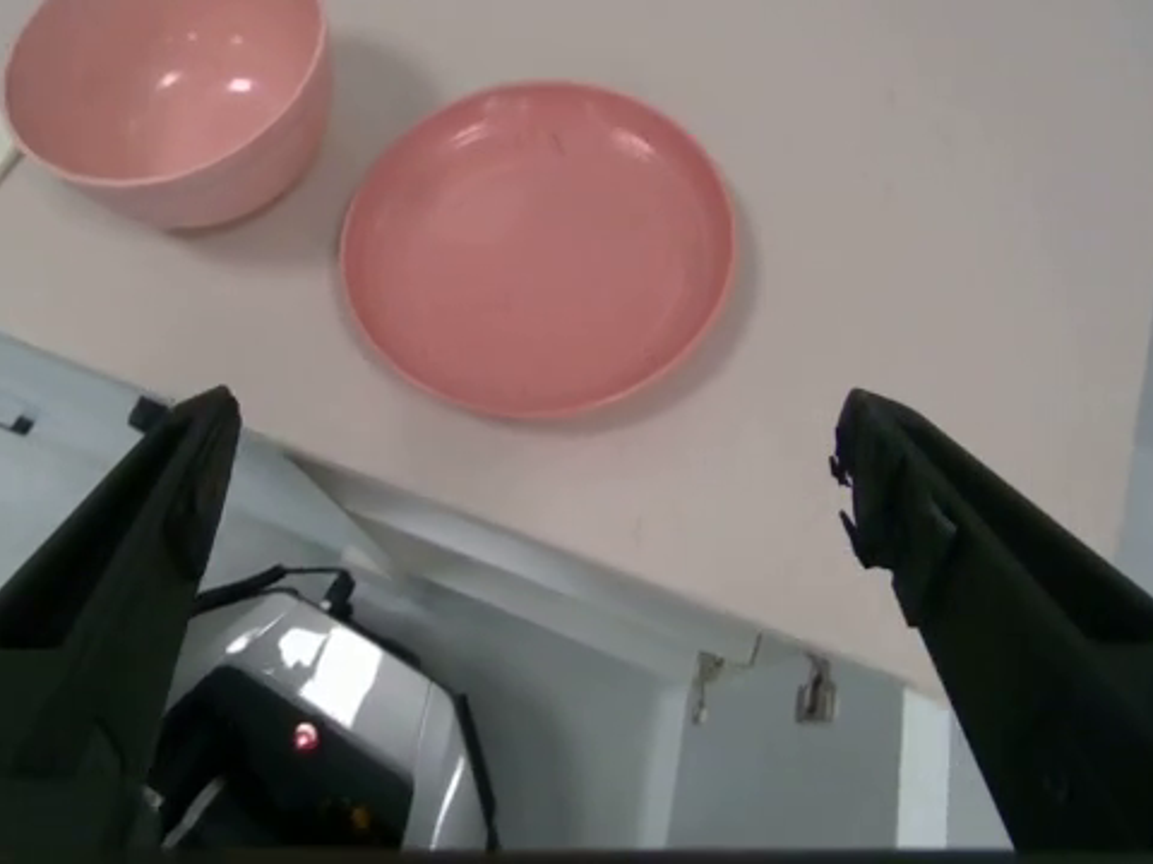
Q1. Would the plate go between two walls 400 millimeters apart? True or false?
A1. True

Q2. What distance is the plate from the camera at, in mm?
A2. About 361 millimeters

